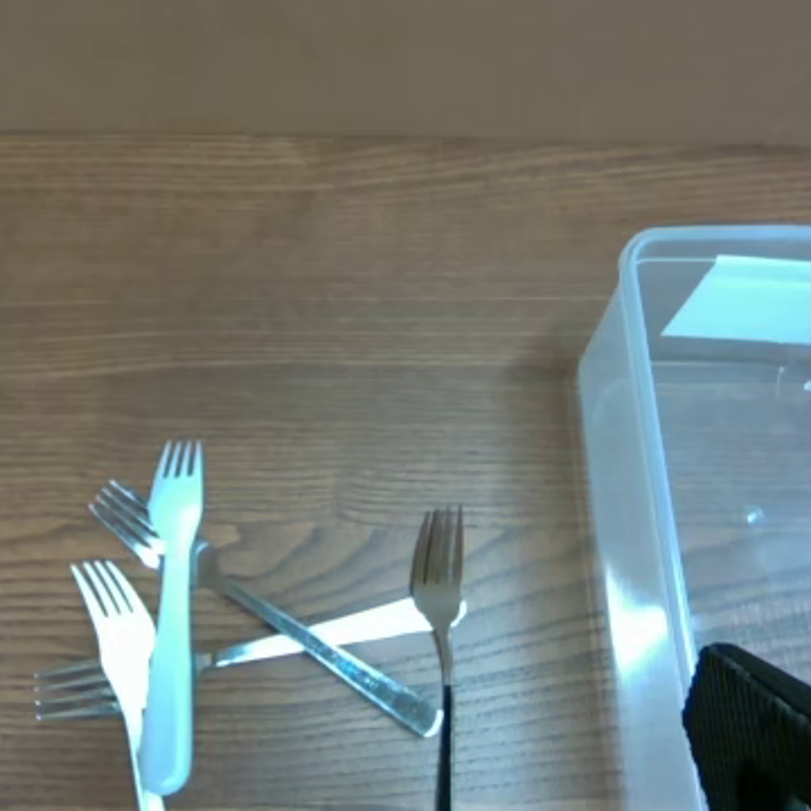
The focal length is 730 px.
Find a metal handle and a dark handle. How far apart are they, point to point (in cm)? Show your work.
Metal handle: at (395, 699), depth ≈ 32.8 cm
Dark handle: at (447, 735), depth ≈ 32.2 cm
Offset in the image plane ≈ 2.6 cm
Depth offset = 32.8 − 32.2 = 0.6 cm
Distance = √(offset in the image plane² + depth offset²) = √(2.6² + 0.6²) = 2.7 cm
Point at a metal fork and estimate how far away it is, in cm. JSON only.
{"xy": [435, 577], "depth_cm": 35.1}
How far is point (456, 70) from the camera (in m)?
0.423
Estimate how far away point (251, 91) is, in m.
0.438
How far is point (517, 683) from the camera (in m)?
0.332
